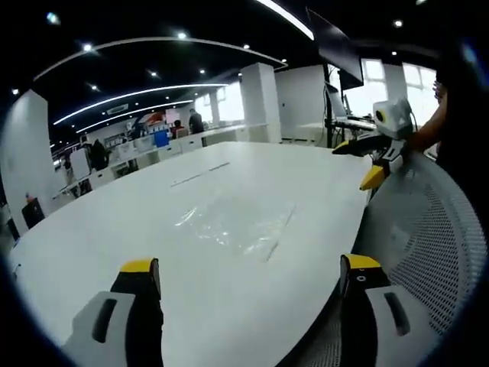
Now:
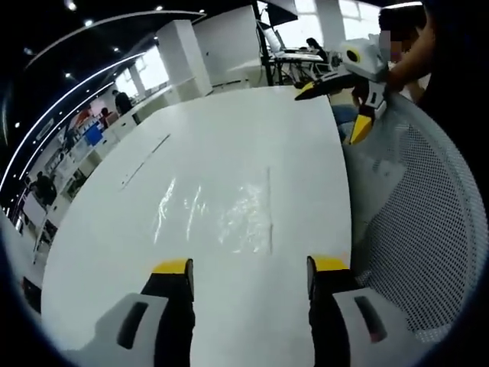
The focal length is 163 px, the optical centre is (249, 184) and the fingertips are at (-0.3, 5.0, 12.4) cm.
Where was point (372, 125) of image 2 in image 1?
[386, 176]
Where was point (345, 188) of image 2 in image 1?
[353, 234]
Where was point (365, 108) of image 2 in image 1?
[380, 160]
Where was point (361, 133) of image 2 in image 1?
[373, 180]
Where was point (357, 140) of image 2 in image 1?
[368, 185]
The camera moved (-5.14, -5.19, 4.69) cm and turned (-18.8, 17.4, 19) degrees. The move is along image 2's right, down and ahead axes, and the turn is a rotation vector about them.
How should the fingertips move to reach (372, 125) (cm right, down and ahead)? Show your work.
Match in image 1: (386, 176)
Lens distortion: significant, but it mostly cancels in the depth
Without the rotation = (386, 176) rotated by (18.8, -17.4, -19) degrees = (310, 92)
Parallax in x = 310 - 372 = -62 px
Pixels from centre = 310 - 249 = 61 px
Depth = (focal length * move right - pixels from centre * move ahead) / parallax = (163 * (-5.14) - 61 * 4.69) / (-62) = (-837.82 - 286.09) / (-62) = -1123.91 / (-62) = 18.1 cm
Right of the camera: about 18.6 cm
Down from the camera: about -9.0 cm
Offset = (right, down, depth) - fingertips = (18.6, -9.0, 18.1) - (-0.3, 5.0, 12.4) = (18.9, -14.0, 5.7) cm
Is that point where the fingertips would close? no
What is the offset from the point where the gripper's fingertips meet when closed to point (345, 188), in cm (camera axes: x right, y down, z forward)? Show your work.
Match in image 1: (353, 234)
Lens distortion: too large to triangulate
Depth: about 24.2 cm
Right of the camera: about 16.4 cm
Down from the camera: about 0.7 cm
Offset = (right, down, depth) - fingertips = (16.4, 0.7, 24.2) - (-0.3, 5.0, 12.4) = (16.7, -4.3, 11.8) cm
Is that point where the fingertips would close? no
